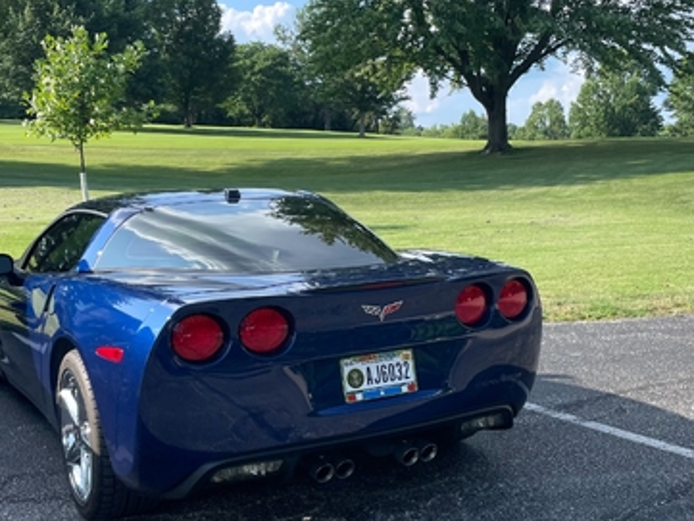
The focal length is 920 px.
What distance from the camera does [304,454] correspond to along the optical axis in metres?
3.54

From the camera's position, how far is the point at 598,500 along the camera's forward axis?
4.03m

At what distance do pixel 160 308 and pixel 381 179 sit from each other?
34.4 metres

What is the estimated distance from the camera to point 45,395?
441cm

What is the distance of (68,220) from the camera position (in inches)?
206

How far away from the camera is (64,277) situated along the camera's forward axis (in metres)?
4.38

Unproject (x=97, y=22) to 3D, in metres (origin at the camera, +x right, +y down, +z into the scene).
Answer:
(-18.87, -17.98, 69.33)

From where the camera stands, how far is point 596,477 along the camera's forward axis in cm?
433

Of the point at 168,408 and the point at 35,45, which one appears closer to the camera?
the point at 168,408

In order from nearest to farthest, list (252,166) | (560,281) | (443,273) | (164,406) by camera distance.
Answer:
1. (164,406)
2. (443,273)
3. (560,281)
4. (252,166)

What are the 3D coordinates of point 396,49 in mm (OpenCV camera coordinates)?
(2211, -9356, 40836)

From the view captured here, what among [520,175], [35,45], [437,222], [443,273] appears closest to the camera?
[443,273]

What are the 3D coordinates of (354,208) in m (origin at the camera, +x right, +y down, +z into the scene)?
(0.22, -1.47, 26.10)

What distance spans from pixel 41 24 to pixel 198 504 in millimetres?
74407

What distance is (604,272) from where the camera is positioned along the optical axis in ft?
38.2

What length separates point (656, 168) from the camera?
3444 cm

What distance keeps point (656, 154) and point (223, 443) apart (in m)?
38.7

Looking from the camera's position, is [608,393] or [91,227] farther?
[608,393]

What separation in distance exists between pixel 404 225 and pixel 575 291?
9.91 m

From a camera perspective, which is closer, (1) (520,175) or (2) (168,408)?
(2) (168,408)

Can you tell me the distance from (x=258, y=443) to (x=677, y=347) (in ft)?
15.8

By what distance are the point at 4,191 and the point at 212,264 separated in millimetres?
27607

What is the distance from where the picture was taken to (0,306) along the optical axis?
5.27 m
